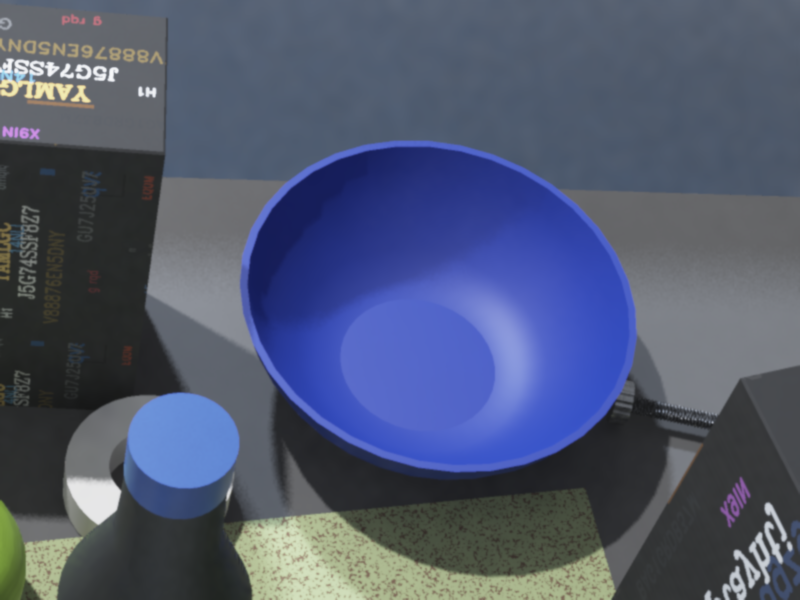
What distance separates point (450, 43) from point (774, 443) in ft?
1.753

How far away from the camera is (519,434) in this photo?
81.9cm

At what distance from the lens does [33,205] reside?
2.275 feet

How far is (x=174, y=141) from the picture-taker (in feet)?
3.755

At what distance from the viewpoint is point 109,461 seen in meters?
0.770

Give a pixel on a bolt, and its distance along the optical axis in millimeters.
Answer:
[655, 410], 841 millimeters

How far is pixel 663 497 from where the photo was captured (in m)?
0.831

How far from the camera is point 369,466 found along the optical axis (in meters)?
0.814

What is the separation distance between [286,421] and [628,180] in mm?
460

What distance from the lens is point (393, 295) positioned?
0.861 meters

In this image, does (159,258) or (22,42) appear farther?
(159,258)

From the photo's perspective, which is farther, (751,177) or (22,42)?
(751,177)

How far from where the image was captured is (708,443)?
64.6 cm

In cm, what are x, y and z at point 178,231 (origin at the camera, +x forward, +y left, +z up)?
(86.6, 9.7, 3.0)

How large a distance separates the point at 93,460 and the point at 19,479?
0.034 meters

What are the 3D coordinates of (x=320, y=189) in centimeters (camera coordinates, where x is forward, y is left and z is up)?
(83.8, 3.4, 4.7)

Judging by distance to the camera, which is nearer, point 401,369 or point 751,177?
point 401,369

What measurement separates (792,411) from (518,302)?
10.18 inches
